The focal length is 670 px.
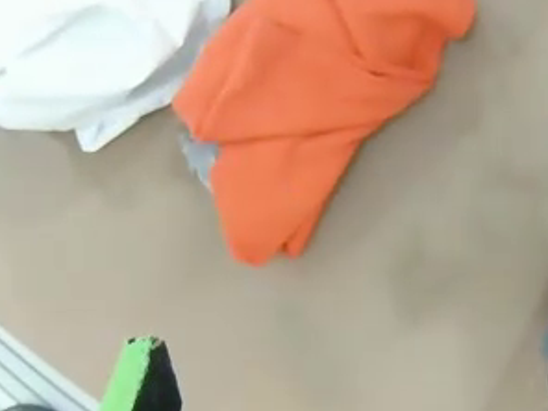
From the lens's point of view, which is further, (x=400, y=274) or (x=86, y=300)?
(x=86, y=300)

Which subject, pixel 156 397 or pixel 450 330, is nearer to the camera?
pixel 156 397

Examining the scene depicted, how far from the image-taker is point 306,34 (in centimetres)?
52.9

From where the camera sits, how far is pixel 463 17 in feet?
1.70

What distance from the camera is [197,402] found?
623 millimetres

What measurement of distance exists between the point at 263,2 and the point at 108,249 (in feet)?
0.95

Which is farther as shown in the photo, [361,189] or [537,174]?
[361,189]

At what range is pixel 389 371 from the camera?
1.847 feet

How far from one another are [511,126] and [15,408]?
72.3cm

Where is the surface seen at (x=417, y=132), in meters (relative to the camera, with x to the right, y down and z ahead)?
(0.123, -0.063, 0.570)

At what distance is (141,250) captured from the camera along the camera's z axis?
2.142 feet

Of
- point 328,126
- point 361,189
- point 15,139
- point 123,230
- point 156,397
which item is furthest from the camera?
point 15,139

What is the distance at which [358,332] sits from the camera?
57.5 cm

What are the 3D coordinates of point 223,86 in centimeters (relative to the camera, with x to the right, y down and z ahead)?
(-4.3, -9.7, 54.9)

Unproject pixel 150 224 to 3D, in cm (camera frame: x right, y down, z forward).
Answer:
(-12.0, 1.9, 65.2)

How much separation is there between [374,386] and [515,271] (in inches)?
6.15

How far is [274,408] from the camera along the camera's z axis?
596 millimetres

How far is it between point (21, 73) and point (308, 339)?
0.34 m

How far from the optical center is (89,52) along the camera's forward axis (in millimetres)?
559

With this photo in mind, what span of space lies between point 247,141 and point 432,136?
15.8 cm

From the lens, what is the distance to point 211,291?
62.4 cm

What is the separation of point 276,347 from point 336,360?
55 mm

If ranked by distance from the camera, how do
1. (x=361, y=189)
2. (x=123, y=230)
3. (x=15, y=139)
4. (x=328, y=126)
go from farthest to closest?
(x=15, y=139), (x=123, y=230), (x=361, y=189), (x=328, y=126)
